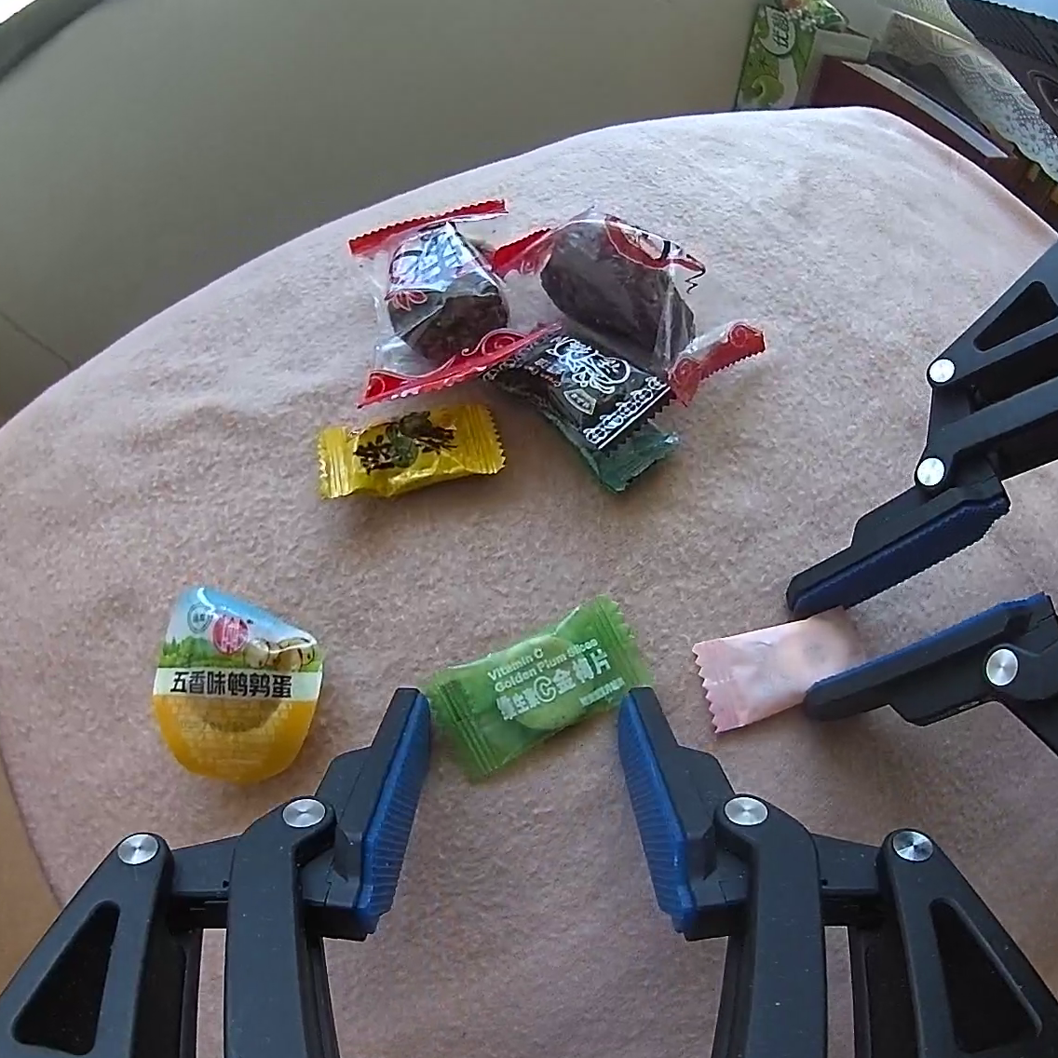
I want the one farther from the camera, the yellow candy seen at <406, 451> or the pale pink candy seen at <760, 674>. The yellow candy
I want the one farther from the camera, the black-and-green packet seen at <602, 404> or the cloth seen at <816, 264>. The cloth
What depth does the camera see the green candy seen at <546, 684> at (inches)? About 4.9 in
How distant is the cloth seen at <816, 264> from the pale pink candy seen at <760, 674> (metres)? About 0.161 m
